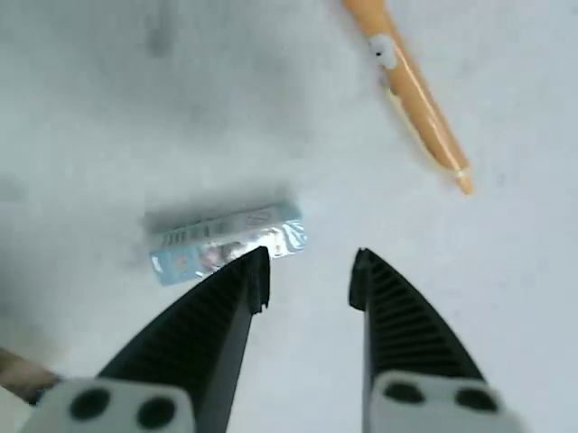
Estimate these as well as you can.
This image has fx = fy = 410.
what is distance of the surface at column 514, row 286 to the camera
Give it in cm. It's about 20.5 cm away.
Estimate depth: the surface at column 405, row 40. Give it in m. Somewhere near 0.162 m.
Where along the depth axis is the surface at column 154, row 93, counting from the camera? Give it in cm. Looks like 14.7 cm.
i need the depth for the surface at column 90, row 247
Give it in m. The depth is 0.158 m.
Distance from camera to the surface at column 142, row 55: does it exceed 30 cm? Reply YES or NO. NO
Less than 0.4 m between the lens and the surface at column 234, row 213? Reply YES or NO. YES
